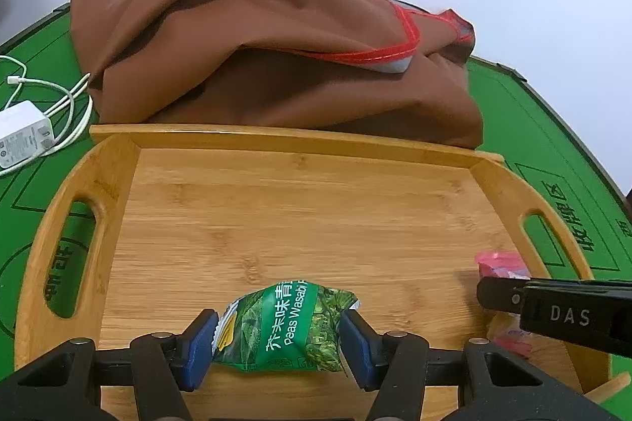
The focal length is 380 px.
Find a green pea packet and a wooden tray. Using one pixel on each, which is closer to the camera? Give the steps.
Green pea packet: pixel (289, 330), depth ~ 14.3 cm
Wooden tray: pixel (299, 137), depth ~ 28.5 cm
Comparison: 14.3 < 28.5
Closer to the camera: green pea packet
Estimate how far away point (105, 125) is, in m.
0.262
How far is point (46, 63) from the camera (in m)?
0.393
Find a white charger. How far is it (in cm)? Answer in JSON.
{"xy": [17, 134], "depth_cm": 24.1}
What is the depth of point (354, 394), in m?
0.170
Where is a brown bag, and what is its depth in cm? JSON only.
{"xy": [264, 56], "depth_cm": 25.7}
